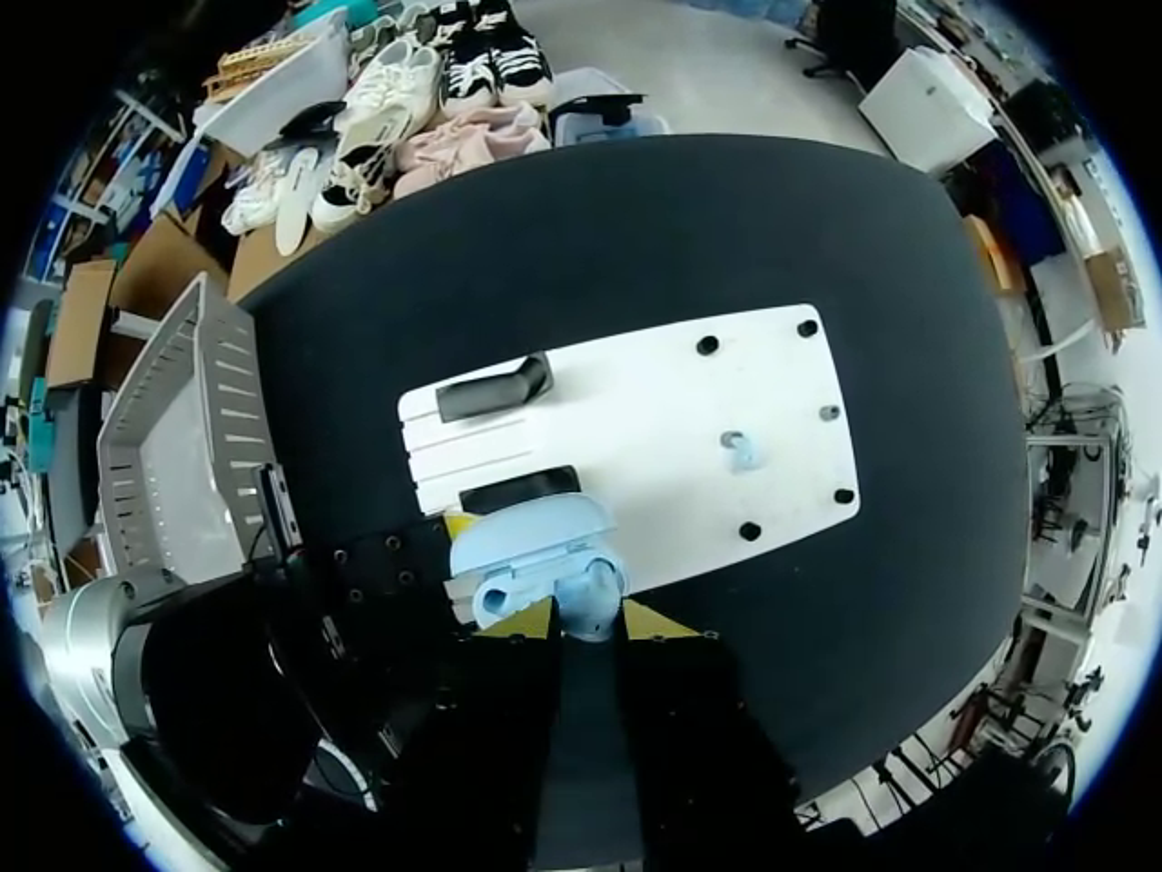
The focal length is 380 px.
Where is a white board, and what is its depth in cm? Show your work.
Pixel: (640, 409)
Edge pixels: (605, 338), (660, 584)
Span in the image = sqrt((660 - 605)^2 + (584 - 338)^2) = 252 px
True span ≈ 15.8 cm
Distance = focal length * true span / span in the image = 380 * 15.8 / 252 = 23.8 cm
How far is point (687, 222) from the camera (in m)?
0.235
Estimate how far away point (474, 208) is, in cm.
23.4
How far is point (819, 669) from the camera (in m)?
0.245
